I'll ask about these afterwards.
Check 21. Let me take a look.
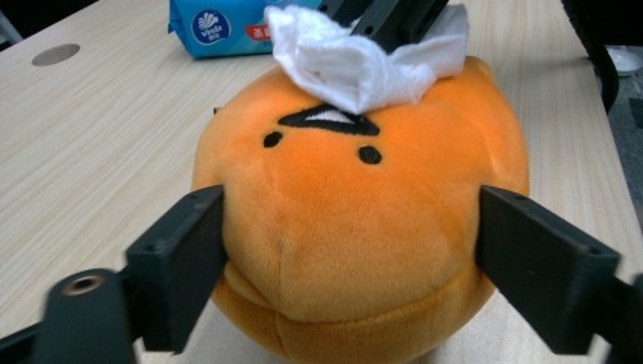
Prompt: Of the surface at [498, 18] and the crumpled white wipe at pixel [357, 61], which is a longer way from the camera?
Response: the surface at [498, 18]

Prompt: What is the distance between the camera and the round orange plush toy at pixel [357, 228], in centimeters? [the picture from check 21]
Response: 7.2 cm

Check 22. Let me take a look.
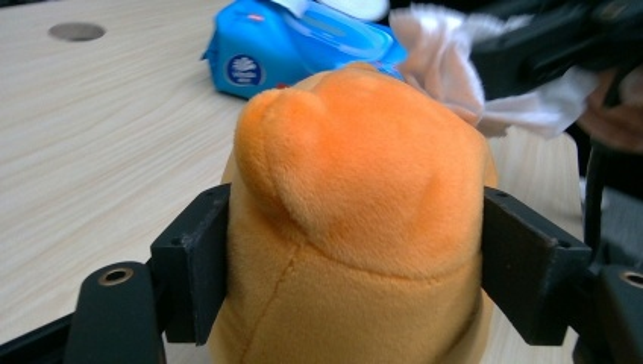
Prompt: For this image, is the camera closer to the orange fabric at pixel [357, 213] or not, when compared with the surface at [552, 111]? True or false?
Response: true

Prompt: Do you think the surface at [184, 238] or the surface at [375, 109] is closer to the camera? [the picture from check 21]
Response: the surface at [184, 238]

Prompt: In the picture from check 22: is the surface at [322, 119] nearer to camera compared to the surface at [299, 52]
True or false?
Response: true

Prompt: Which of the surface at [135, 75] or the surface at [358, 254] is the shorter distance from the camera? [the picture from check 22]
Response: the surface at [358, 254]

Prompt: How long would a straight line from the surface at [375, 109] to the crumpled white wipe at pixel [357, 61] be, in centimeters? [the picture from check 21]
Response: 1.6 cm

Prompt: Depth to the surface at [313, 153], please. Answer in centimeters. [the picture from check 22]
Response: 6.5 cm

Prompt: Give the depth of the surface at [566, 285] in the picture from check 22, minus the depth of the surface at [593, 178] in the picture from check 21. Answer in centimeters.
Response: -11.5 cm

